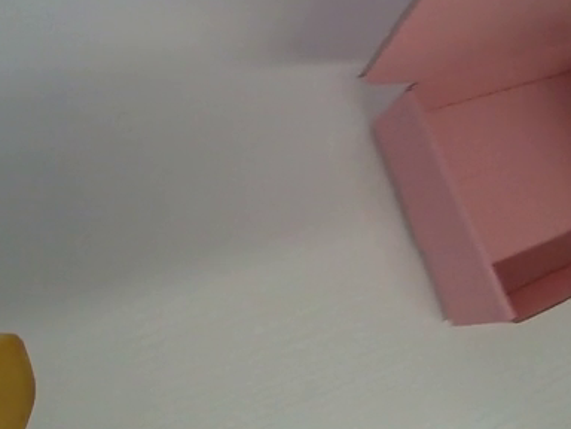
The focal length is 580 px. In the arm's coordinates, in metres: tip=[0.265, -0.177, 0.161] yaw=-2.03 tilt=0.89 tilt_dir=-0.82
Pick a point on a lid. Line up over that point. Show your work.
Lid: pixel (530, 2)
Going straight down, the gripper lands at: (179, 366)
Error right in the picture ~ 0.097 m
Error up in the picture ~ 0.124 m
Picture right, in the arm's axes = (cos(yaw), sin(yaw)) = (cos(-2.03), sin(-2.03)) = (-0.443, -0.896)
Picture up, in the arm's axes = (-sin(yaw), cos(yaw)) = (0.896, -0.443)
Move = error right * picture right + error up * picture up = 0.097 * (-0.443, -0.896) + 0.124 * (0.896, -0.443) = (0.068, -0.142) m
New position = tip + move = (0.265, -0.177) + (0.068, -0.142) = (0.333, -0.319) m
Length of the move = sqrt(0.068**2 + (-0.142)**2) = 0.157 m
Lined up already (within 0.02 m)? 0.157 >= 0.02, so no
